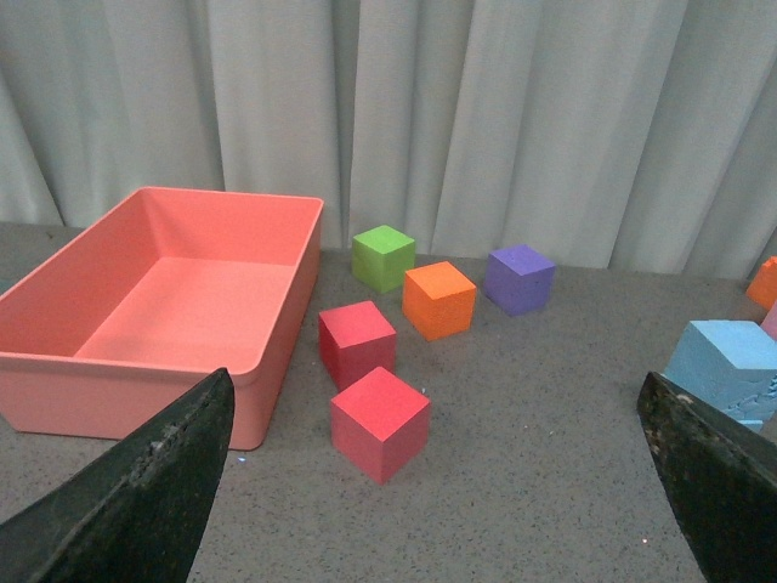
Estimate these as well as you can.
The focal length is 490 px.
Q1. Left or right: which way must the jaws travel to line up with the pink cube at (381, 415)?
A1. left

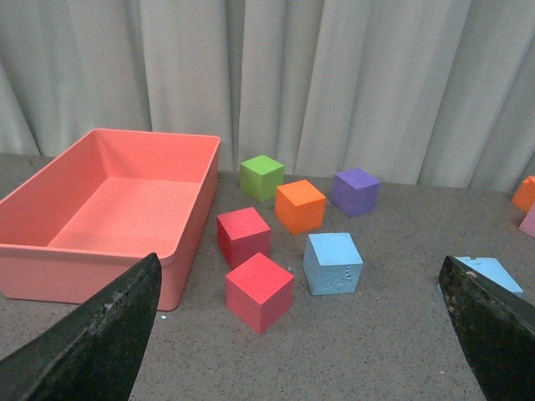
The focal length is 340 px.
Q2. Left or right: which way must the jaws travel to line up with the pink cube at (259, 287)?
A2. left

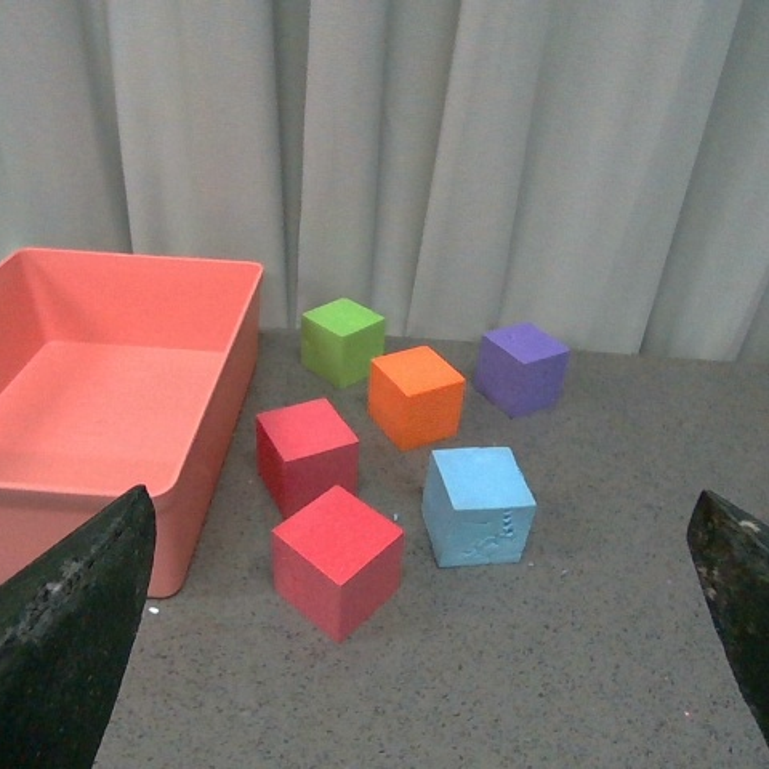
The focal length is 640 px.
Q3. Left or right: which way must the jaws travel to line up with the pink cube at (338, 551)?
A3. left

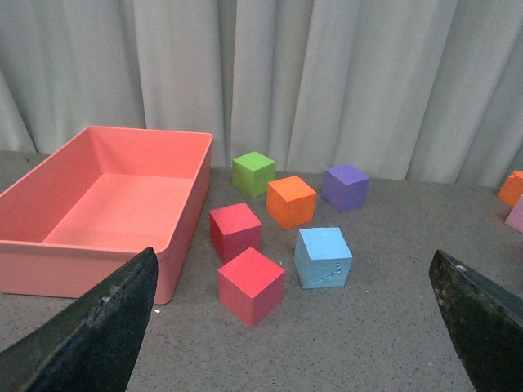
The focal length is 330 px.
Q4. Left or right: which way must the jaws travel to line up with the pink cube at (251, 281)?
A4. left

